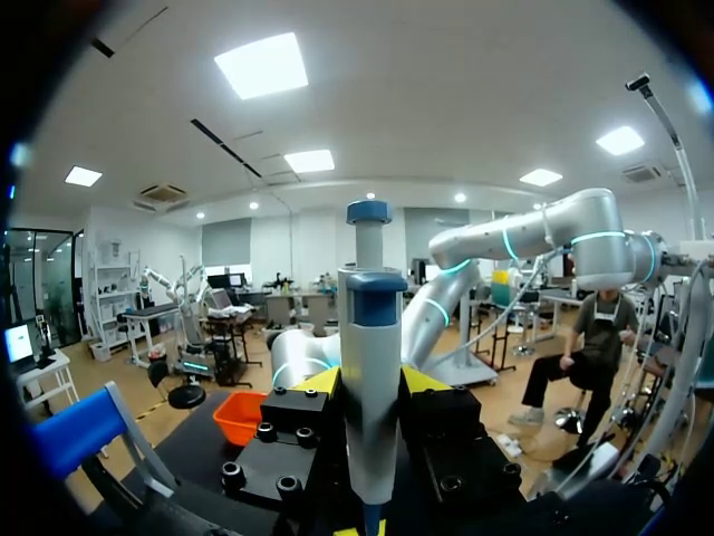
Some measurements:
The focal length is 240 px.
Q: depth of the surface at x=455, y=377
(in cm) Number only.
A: 202.0
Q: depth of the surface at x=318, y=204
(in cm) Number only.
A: 479.3
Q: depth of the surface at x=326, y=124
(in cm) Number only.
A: 202.7
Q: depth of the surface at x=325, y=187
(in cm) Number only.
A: 371.7
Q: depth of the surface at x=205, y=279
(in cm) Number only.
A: 291.5
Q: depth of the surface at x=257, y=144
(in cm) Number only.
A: 218.3
